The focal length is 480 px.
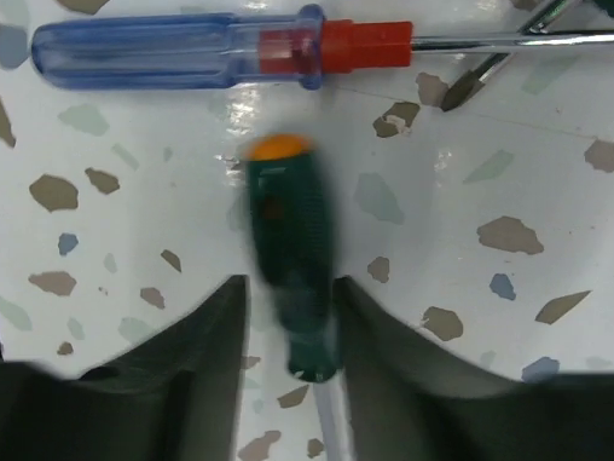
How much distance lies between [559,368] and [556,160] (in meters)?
0.079

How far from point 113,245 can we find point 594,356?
0.574 ft

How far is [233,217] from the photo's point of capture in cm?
16.1

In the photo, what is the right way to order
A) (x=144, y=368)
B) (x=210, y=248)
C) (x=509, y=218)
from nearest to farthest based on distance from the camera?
(x=144, y=368), (x=509, y=218), (x=210, y=248)

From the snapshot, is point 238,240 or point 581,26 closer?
point 581,26

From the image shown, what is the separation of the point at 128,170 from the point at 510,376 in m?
0.154

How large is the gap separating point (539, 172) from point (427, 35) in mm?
51

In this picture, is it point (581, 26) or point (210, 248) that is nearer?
point (581, 26)

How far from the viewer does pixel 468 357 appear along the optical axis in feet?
0.569

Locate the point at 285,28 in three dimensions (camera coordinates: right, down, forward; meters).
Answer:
(-0.005, -0.050, 0.116)

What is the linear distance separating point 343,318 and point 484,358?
7.1 cm

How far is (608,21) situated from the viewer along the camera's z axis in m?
0.119

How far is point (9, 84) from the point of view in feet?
0.490

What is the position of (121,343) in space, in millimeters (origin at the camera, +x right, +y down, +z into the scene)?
(-78, 47, 196)

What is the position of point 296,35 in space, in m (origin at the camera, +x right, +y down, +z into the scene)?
(-0.003, -0.047, 0.115)

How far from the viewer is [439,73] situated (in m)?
0.130

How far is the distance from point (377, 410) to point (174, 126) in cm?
10.8

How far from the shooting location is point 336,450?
0.207 m

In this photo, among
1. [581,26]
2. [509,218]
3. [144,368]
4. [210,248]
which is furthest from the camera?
[210,248]

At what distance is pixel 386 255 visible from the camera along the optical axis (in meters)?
0.159

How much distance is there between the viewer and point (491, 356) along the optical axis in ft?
0.563

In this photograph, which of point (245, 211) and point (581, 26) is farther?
point (245, 211)

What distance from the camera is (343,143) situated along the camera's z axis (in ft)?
0.471
